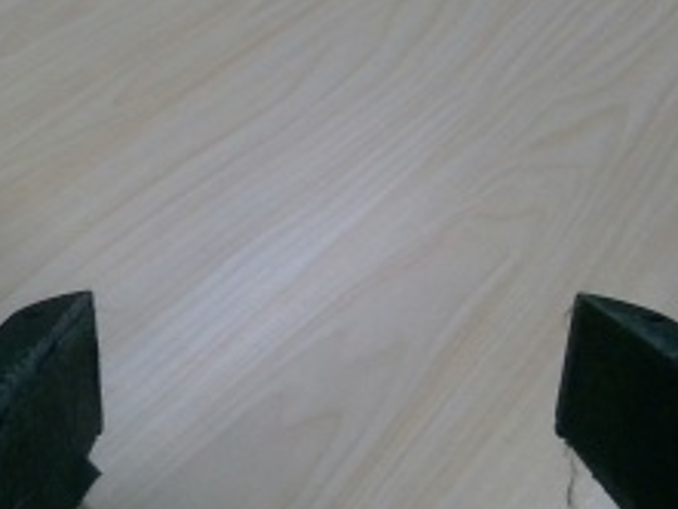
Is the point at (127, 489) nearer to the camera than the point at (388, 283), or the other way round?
the point at (127, 489)
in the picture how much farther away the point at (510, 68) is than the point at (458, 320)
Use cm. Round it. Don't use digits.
nine centimetres
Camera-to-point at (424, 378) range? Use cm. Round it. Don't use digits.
twenty-seven centimetres
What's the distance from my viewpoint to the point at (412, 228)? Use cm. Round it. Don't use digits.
thirty-one centimetres
